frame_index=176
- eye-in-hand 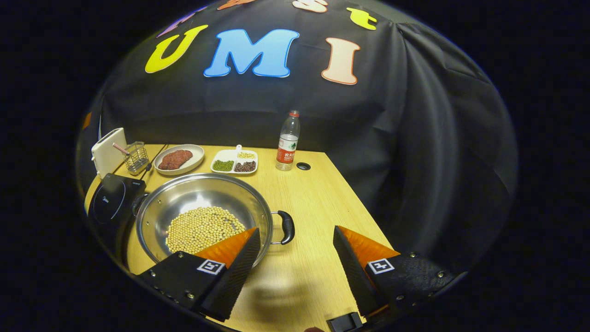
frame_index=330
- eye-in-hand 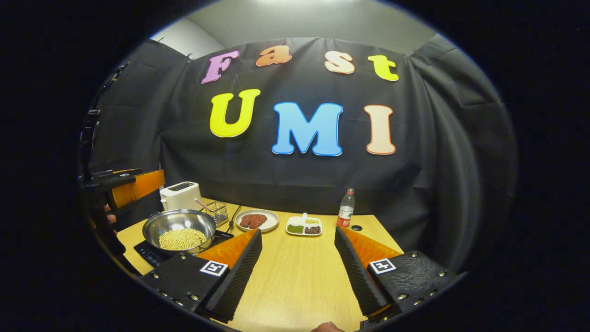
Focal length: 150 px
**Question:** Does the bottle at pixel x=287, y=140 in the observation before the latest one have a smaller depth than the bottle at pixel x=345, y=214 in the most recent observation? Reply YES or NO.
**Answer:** YES

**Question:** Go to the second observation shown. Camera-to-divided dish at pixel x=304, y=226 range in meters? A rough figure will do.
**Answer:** around 0.63 m

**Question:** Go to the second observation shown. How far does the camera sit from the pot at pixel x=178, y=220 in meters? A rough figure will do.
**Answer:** around 0.38 m

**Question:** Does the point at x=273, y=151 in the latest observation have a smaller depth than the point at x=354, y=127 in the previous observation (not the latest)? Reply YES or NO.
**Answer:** NO

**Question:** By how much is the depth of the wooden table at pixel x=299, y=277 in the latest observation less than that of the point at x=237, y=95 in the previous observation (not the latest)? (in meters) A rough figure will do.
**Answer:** 0.15 m

